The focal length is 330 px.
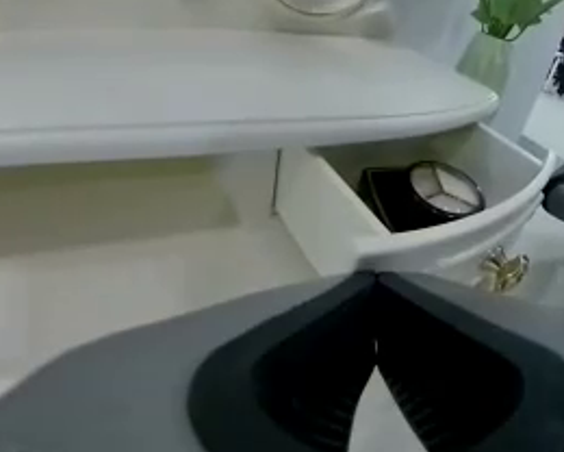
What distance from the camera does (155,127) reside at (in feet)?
0.377

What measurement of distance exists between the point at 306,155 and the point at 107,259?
12.4 cm

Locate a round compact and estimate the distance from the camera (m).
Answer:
(443,190), 0.169 m

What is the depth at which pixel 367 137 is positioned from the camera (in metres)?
0.142

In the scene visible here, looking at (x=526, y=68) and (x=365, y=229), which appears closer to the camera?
(x=365, y=229)

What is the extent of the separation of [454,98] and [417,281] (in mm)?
133

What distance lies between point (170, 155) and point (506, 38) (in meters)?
0.287

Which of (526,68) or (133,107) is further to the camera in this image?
(526,68)

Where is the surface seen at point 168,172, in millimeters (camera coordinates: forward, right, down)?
(234, -80, -34)

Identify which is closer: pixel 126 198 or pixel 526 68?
pixel 126 198

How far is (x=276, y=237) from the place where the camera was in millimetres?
209

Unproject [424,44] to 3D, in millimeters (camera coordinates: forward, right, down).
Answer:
(302, 154, -199)

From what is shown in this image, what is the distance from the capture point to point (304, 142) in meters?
0.132

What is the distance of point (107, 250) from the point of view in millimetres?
190

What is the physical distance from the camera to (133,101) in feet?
0.411

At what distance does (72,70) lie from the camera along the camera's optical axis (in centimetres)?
13.9

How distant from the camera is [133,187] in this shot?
22.2 cm

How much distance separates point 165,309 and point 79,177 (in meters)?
0.115
